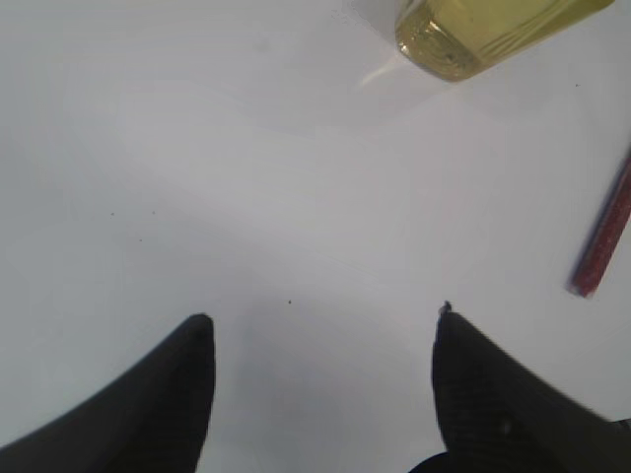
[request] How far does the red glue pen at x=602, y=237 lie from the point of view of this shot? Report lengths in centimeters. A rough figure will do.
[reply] 33
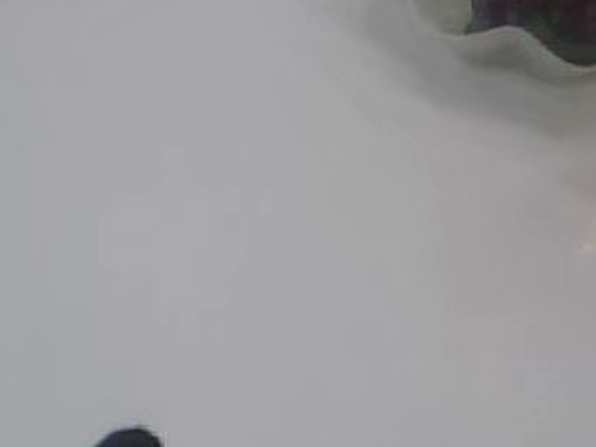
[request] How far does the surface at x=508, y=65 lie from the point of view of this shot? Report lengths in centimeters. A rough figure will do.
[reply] 56
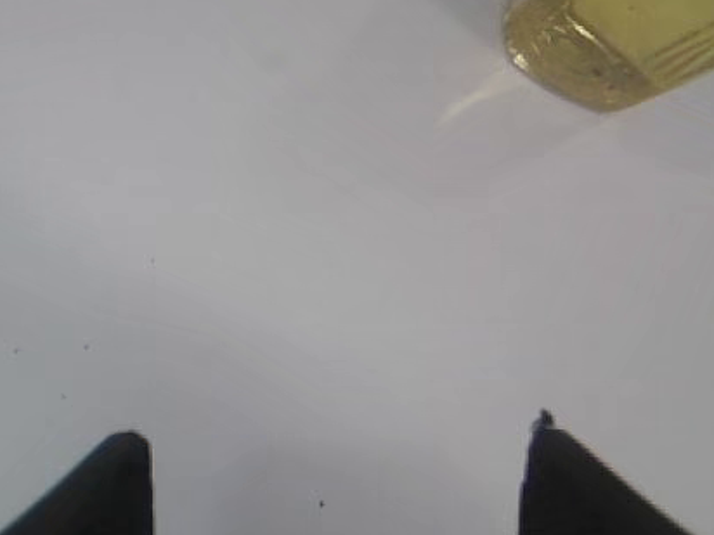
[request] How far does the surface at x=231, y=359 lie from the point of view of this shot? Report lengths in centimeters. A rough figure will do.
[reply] 29
